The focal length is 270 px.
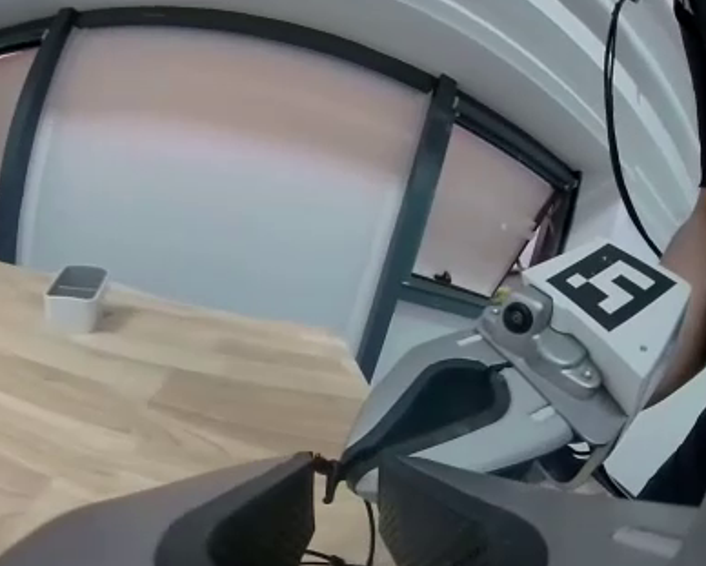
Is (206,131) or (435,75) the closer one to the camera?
(206,131)

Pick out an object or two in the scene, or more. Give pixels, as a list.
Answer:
- small white box (77,293)
- glasses (341,563)

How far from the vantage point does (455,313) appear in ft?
4.13

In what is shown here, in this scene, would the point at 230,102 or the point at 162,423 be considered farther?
the point at 230,102

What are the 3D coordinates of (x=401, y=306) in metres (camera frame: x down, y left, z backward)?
(0.102, -0.212, -1.195)

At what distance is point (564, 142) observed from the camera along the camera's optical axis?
3.728 feet

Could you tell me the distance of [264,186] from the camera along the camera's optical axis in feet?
3.40

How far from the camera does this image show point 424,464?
87mm

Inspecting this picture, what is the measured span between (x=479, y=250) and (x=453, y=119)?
698 millimetres

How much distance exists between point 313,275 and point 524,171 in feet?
4.12

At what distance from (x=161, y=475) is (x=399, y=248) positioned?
3.468 ft

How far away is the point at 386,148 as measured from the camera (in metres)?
1.13

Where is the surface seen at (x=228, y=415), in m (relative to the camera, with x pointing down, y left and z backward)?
(0.158, 0.151, -0.288)

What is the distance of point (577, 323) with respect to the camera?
114 mm

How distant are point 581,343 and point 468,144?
138.5 cm

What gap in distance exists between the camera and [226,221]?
101.9cm

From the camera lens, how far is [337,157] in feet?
3.56

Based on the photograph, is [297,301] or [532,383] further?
[297,301]
